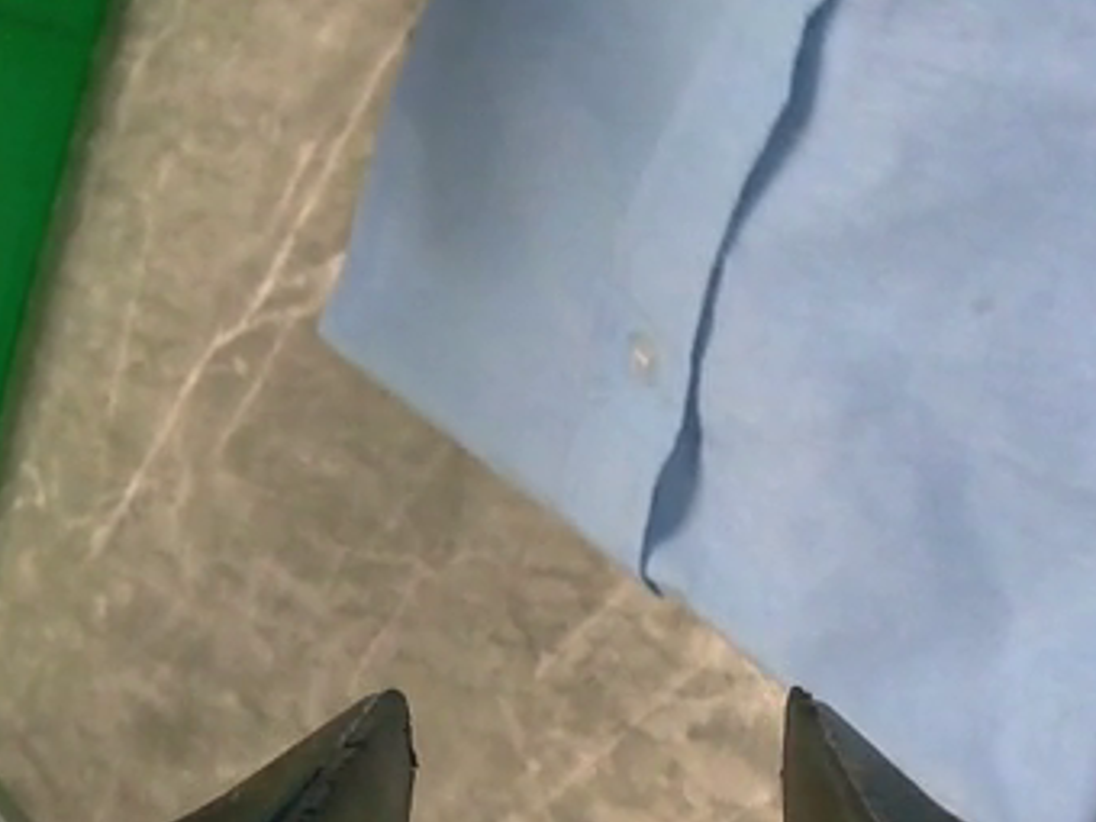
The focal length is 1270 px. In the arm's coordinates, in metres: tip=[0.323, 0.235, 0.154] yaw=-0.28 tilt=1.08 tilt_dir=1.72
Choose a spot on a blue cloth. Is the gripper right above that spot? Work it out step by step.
Blue cloth: at (920, 214)
Going straight down, the gripper lands at: (1009, 696)
Gap right in the image: about -0.008 m
Gap up in the image: about 0.092 m
Image right, in the arm's axes = (cos(yaw), sin(yaw)) = (cos(-0.28), sin(-0.28)) = (0.961, -0.276)
Image up, in the arm's axes = (-sin(yaw), cos(yaw)) = (0.276, 0.961)
Move = gap right * image right + gap up * image up = -0.008 * (0.961, -0.276) + 0.092 * (0.276, 0.961) = (0.018, 0.091) m
New position = tip + move = (0.323, 0.235) + (0.018, 0.091) = (0.341, 0.326) m
Distance to move = sqrt(0.018^2 + 0.091^2) = 0.093 m
Lined up (within 0.02 m)? 0.093 >= 0.02, so no
